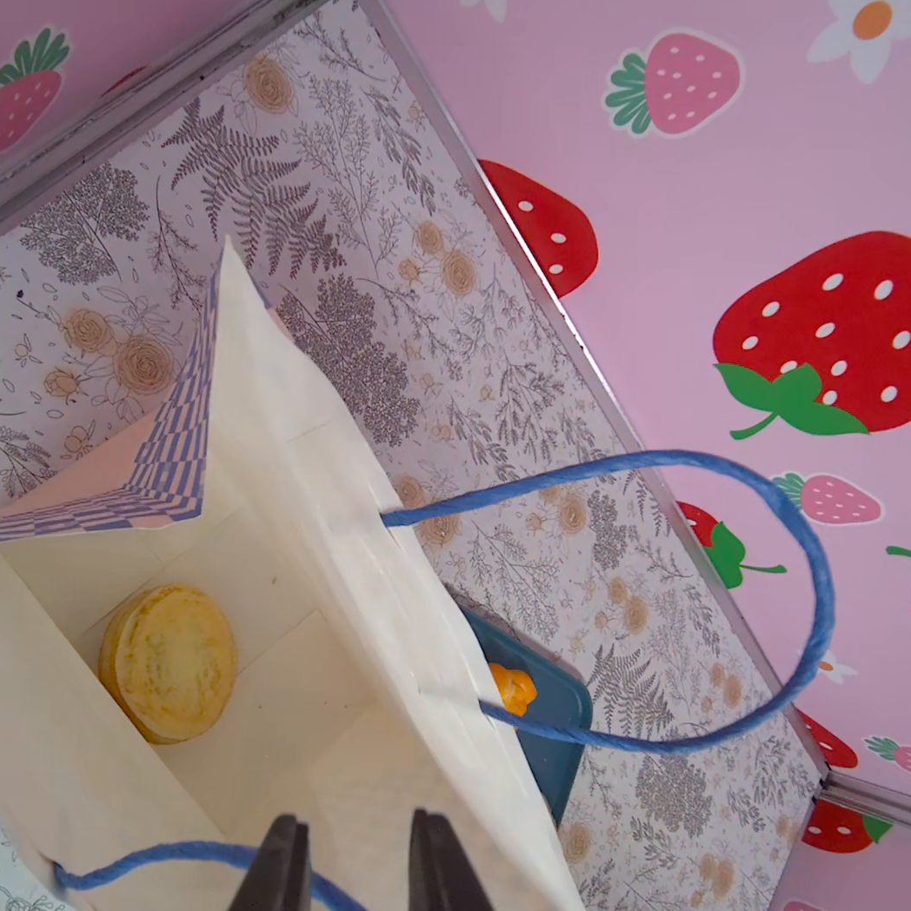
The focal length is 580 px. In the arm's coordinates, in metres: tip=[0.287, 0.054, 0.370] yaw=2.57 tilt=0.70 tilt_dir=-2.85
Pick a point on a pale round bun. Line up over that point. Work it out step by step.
Pale round bun: pixel (170, 648)
Spot straight below the gripper: (132, 614)
Error right in the image ≈ 0.022 m
Error up in the image ≈ -0.021 m
Image right, in the arm's axes = (cos(yaw), sin(yaw)) = (cos(2.57), sin(2.57)) = (-0.841, 0.541)
Image up, in the arm's axes = (-sin(yaw), cos(yaw)) = (-0.541, -0.841)
Move = error right * image right + error up * image up = 0.022 * (-0.841, 0.541) + (-0.021) * (-0.541, -0.841) = (-0.007, 0.030) m
Target = tip + move = (0.287, 0.054) + (-0.007, 0.030) = (0.280, 0.084) m
Length of the move = sqrt((-0.007)^2 + 0.030^2) = 0.031 m
Lined up before moving (within 0.02 m)? 0.031 >= 0.02, so no
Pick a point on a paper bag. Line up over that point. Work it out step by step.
Paper bag: pixel (332, 710)
Spot straight below the gripper: (132, 614)
Error right in the image ≈ 0.156 m
Error up in the image ≈ -0.087 m
Image right, in the arm's axes = (cos(yaw), sin(yaw)) = (cos(2.57), sin(2.57)) = (-0.841, 0.541)
Image up, in the arm's axes = (-sin(yaw), cos(yaw)) = (-0.541, -0.841)
Move = error right * image right + error up * image up = 0.156 * (-0.841, 0.541) + (-0.087) * (-0.541, -0.841) = (-0.084, 0.158) m
Target = tip + move = (0.287, 0.054) + (-0.084, 0.158) = (0.203, 0.212) m
Length of the move = sqrt((-0.084)^2 + 0.158^2) = 0.179 m
Lined up before moving (within 0.02 m)? 0.179 >= 0.02, so no
